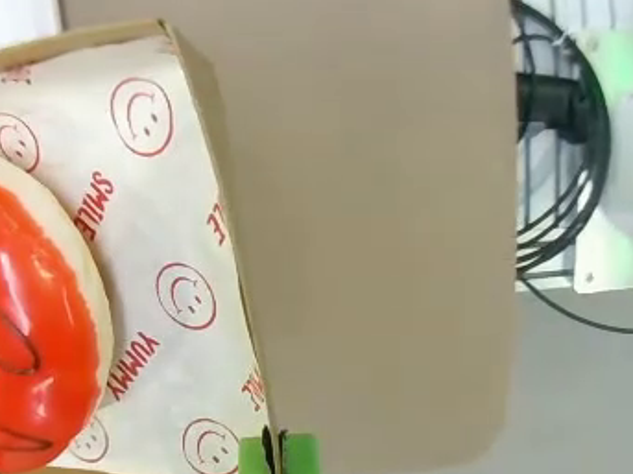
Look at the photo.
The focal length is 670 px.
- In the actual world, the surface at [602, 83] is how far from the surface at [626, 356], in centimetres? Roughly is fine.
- Roughly 93 centimetres in a straight line.
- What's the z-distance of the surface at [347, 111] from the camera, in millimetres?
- The depth is 405 millimetres.
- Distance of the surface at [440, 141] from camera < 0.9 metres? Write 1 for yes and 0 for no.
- 1
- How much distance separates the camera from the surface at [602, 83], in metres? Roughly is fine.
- Roughly 0.53 metres from the viewpoint.
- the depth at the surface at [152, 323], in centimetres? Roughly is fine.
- Approximately 16 centimetres.
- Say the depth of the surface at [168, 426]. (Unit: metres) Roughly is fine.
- Roughly 0.17 metres from the viewpoint.
